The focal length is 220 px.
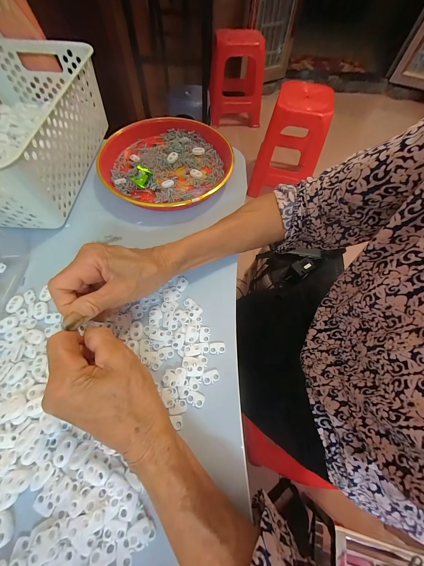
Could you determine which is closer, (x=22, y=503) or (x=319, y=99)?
(x=22, y=503)

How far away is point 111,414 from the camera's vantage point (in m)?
0.154

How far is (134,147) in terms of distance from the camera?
41.2 centimetres

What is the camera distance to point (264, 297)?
1.477 ft

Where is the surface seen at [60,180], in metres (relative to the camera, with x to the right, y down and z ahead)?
(-0.214, -0.145, 0.311)

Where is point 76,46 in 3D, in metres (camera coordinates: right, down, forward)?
(-0.220, -0.382, 0.355)

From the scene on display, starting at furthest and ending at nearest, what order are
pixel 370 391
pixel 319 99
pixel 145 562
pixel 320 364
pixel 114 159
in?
1. pixel 319 99
2. pixel 114 159
3. pixel 320 364
4. pixel 370 391
5. pixel 145 562

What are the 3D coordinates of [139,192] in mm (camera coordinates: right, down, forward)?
(-119, -149, 361)

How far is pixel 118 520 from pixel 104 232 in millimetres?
319

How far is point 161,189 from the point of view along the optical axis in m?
0.362

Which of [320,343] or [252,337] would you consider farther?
[252,337]

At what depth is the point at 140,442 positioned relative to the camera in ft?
0.513

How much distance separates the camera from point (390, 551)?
0.538m

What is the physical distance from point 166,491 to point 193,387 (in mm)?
89

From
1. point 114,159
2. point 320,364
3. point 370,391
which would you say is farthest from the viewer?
point 114,159

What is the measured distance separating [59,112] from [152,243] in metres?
0.208

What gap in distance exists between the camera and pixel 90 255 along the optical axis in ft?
0.659

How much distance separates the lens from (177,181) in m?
0.375

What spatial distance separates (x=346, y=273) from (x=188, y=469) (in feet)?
0.977

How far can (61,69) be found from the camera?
0.388 m

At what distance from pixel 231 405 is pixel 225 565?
103 millimetres

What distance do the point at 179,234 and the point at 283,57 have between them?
2.631 metres

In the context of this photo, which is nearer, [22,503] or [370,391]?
[22,503]
